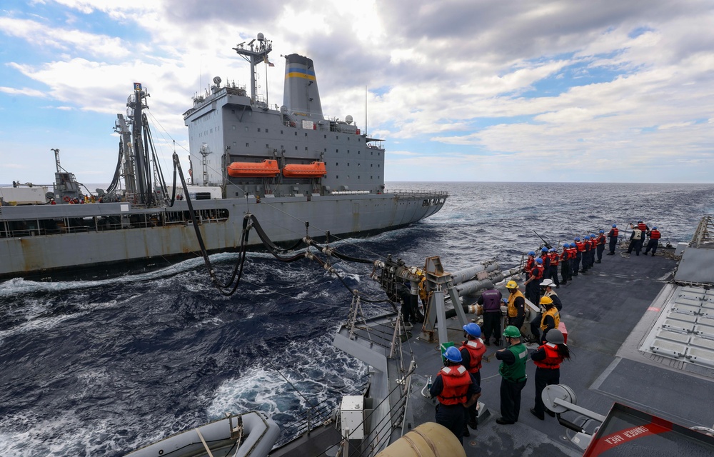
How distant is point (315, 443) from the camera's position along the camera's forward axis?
5.30 metres

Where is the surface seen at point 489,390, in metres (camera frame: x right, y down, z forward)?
(2.29, 2.80, 5.76)

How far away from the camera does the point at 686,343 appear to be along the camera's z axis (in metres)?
6.66

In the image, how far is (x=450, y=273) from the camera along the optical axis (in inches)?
280

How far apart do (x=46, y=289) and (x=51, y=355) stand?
26.6ft

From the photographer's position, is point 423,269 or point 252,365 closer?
point 423,269

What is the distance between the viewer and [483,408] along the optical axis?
505cm

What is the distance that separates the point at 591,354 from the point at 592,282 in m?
6.37

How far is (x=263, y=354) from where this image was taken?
34.2 ft

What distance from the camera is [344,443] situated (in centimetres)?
450

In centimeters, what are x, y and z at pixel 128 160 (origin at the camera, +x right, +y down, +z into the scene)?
(-1752, -524, 2555)

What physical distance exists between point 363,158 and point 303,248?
38.2 ft

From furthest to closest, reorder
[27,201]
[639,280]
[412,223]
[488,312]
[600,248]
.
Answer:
[412,223] → [27,201] → [600,248] → [639,280] → [488,312]

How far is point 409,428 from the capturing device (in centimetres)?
470

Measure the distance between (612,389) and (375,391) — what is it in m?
4.01

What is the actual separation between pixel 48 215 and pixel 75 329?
327 inches

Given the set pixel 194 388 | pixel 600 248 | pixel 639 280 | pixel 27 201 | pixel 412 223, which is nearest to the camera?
pixel 194 388

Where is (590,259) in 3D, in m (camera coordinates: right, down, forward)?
(9.58, 1.27, 13.63)

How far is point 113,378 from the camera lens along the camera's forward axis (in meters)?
9.46

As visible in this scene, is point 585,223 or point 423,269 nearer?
point 423,269

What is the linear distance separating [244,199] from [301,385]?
1659 centimetres

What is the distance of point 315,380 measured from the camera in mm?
8781

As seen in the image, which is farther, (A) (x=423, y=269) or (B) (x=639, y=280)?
(B) (x=639, y=280)
